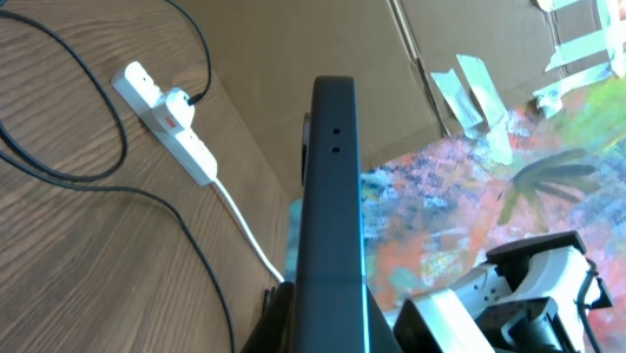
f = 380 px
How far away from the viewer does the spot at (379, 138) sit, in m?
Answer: Roughly 0.992 m.
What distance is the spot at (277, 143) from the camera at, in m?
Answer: The spot at (277, 143) sits about 0.990 m away.
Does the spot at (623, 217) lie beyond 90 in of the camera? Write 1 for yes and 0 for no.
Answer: 0
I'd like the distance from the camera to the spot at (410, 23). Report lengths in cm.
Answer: Maybe 86.5 cm.
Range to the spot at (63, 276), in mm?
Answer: The depth is 316 mm.
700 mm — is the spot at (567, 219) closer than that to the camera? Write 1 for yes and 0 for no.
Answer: 0
